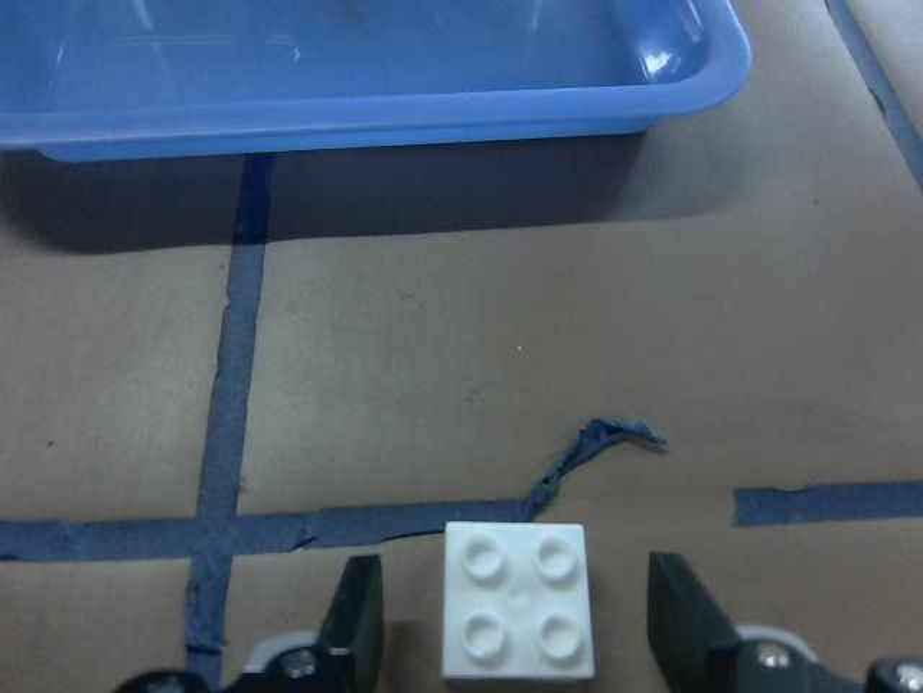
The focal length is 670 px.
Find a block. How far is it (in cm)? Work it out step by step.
Position in the image: (517, 588)
Endpoints: (444, 601), (587, 601)
Apparent size = 587 - 444 = 143 px
Physical size ≈ 3.1 cm
Distance = focal length * physical size / apparent size = 670 * 3.1 / 143 = 14.5 cm
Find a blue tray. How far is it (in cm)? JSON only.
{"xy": [104, 78], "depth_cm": 24.7}
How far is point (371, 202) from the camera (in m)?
0.224
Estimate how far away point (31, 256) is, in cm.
20.8
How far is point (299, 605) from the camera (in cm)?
16.3
